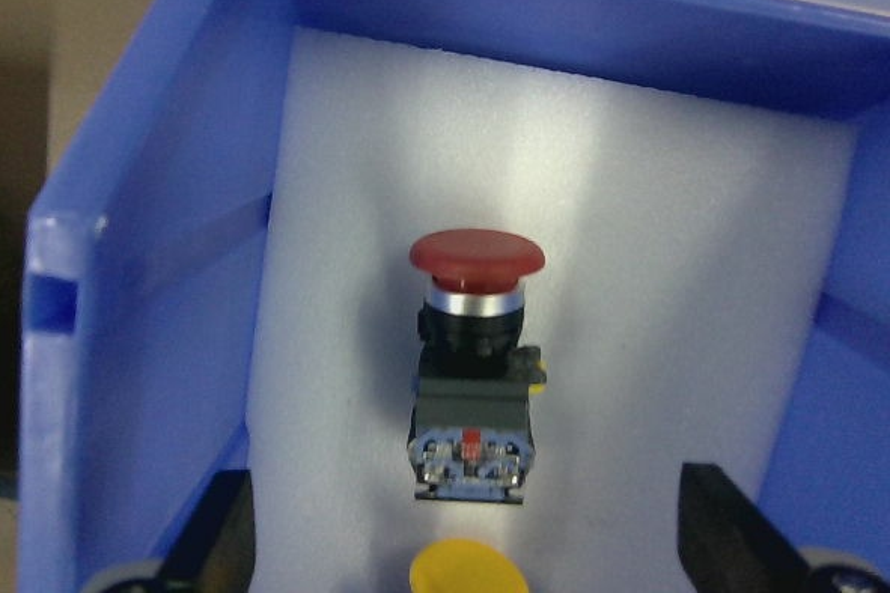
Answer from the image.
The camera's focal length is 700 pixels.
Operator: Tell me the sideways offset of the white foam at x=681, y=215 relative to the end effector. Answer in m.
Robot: Right 0.071 metres
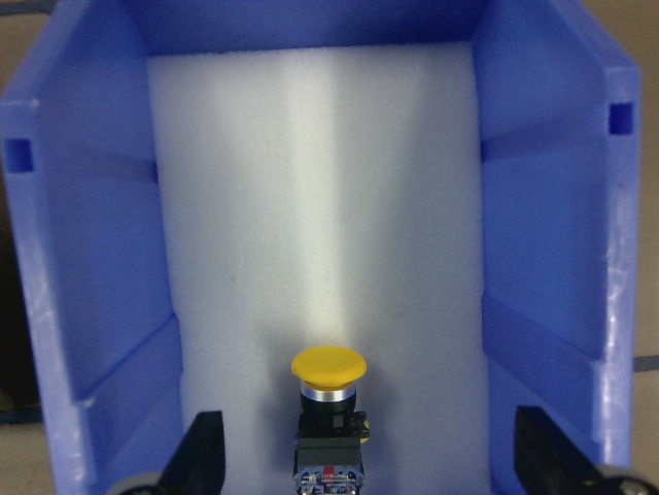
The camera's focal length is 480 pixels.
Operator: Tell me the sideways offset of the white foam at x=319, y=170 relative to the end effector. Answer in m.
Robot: Left 0.019 metres
